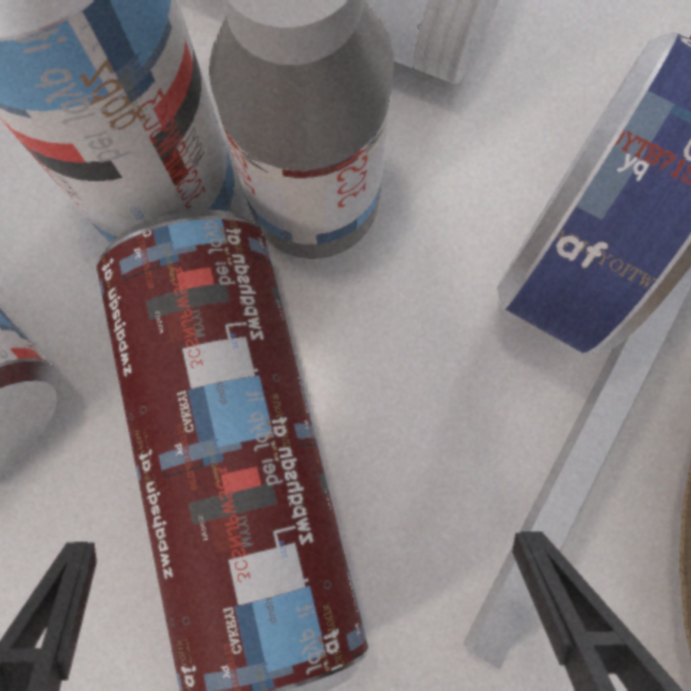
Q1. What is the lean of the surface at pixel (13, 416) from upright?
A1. 0°

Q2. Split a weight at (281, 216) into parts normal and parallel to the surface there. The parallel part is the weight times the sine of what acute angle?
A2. 90°

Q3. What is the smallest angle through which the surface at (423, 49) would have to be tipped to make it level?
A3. 83°

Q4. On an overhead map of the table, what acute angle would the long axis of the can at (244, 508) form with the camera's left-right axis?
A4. 75°

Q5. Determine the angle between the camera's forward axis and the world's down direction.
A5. 12°

